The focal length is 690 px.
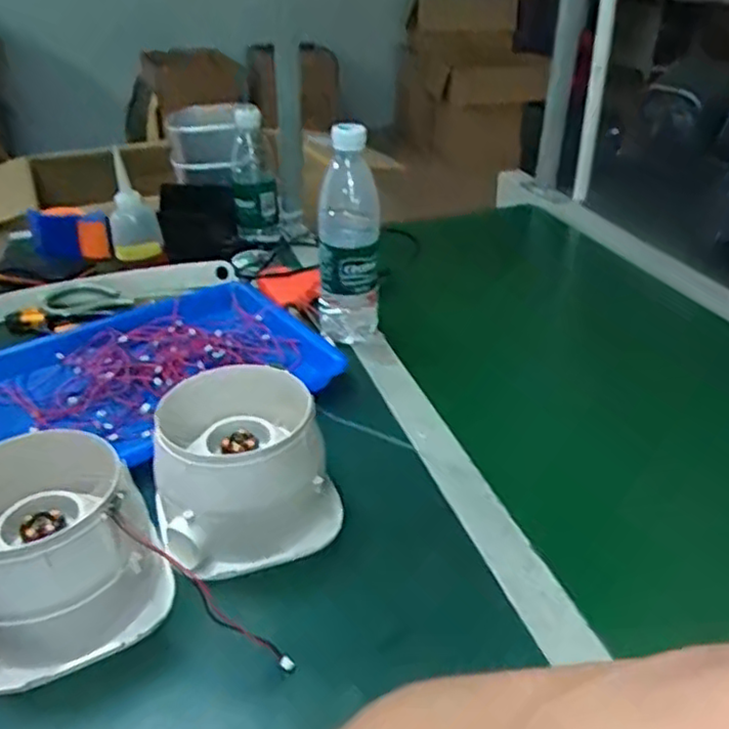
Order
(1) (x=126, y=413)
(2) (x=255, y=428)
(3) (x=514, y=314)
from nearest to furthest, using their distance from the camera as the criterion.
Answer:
(2) (x=255, y=428), (1) (x=126, y=413), (3) (x=514, y=314)

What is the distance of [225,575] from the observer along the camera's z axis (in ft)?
1.619

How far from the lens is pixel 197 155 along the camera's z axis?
97.3cm

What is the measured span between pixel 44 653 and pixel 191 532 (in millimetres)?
119

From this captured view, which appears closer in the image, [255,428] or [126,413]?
[255,428]

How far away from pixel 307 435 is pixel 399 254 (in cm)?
44.3

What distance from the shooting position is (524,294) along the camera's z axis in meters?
1.011

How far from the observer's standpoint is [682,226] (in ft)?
3.708

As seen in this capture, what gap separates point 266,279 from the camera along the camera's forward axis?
2.755 feet

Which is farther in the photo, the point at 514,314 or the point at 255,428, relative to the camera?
the point at 514,314

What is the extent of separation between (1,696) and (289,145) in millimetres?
765

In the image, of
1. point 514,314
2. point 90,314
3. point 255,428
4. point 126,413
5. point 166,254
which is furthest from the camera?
point 514,314

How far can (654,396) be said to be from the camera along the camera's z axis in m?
1.124

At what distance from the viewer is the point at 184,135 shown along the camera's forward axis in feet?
3.008

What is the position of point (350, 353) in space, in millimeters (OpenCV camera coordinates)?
(-15, -12, 758)

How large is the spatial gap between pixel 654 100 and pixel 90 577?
3.653ft

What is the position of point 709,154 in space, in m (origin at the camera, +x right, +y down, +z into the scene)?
(0.549, -0.335, 1.095)

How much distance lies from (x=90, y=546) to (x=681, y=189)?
1073 mm

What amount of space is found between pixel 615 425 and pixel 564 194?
39.2cm

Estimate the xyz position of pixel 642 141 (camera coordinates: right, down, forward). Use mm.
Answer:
(473, -379, 1168)

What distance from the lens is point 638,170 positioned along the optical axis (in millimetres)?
1178

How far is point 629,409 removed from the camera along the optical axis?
3.727 ft

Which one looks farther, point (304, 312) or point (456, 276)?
point (456, 276)
